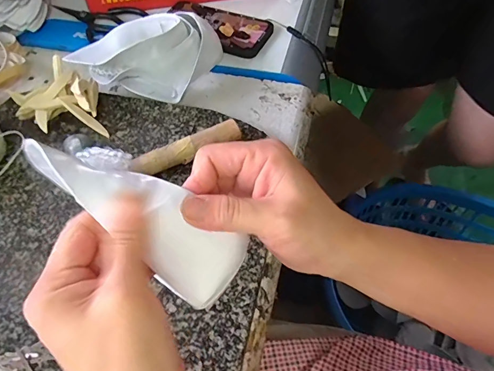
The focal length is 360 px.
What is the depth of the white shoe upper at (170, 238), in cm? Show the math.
Edges: (27, 138), (226, 289)
Actual size ≈ 13.5 cm
Apparent size = √((226 − 27)² + (289 − 138)²) = 250 px
Depth = focal length × actual size ÷ apparent size = 360 × 13.5 ÷ 250 = 19.4 cm
